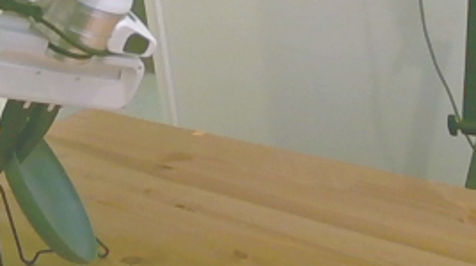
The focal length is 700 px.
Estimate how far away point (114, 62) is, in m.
0.72
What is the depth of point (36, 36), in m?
0.66
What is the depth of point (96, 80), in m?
0.72
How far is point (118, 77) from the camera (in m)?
0.73
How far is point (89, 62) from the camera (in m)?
0.71
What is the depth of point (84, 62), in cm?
70.3
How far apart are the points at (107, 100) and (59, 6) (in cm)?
14.0
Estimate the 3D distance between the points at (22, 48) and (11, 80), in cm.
3.4
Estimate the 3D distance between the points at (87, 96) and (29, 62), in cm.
8.2
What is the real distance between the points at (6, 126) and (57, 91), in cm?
7.0
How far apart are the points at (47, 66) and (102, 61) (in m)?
0.06
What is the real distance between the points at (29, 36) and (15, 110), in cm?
9.3
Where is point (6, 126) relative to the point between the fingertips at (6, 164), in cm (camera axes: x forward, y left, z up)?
-2.3, -0.6, 4.3
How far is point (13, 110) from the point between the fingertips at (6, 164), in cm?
7.4
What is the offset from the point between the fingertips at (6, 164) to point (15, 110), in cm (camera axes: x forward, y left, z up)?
-4.2, -2.0, 6.1
